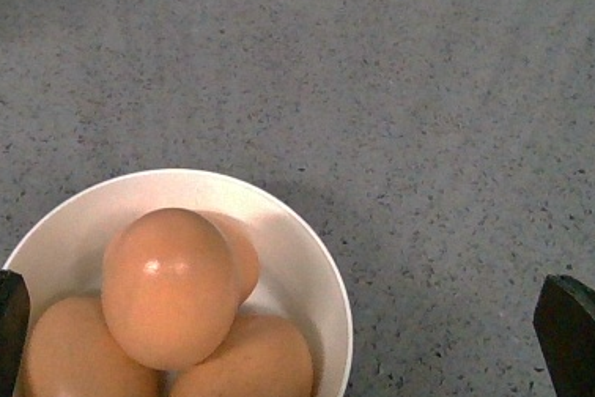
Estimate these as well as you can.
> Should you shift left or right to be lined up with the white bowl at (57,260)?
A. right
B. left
B
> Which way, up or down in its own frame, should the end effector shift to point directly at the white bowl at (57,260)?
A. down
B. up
A
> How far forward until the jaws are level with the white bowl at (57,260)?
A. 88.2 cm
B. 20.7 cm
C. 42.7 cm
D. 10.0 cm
D
